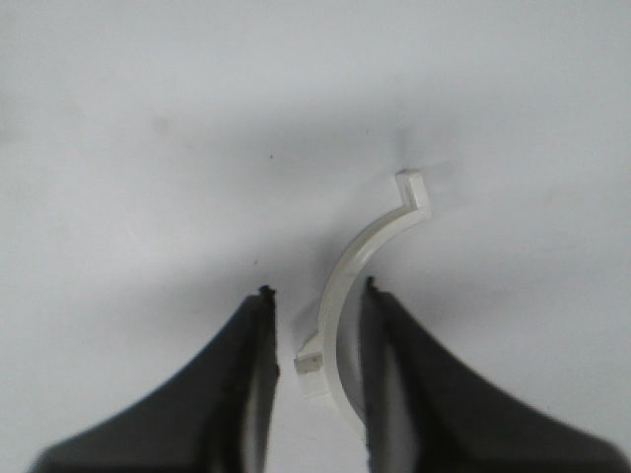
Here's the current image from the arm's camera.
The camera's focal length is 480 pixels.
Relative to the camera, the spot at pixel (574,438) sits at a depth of 2.5 in.
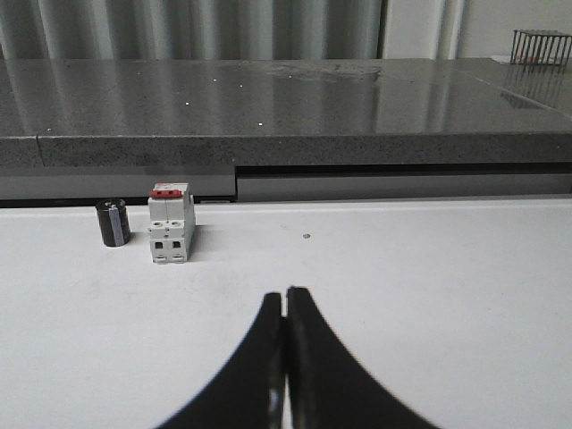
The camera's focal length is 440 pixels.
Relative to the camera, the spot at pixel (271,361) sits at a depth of 3.1 in.
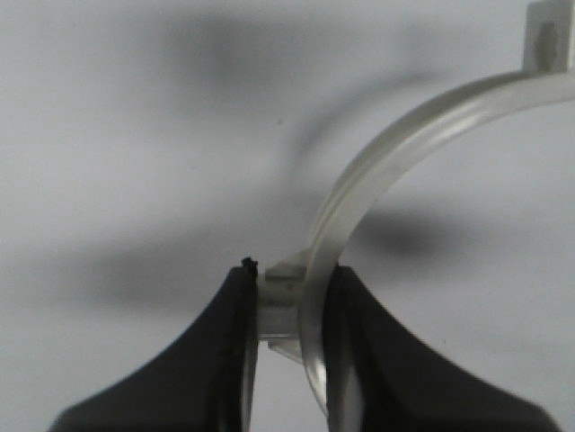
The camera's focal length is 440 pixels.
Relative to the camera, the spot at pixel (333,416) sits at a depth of 4.1 in.
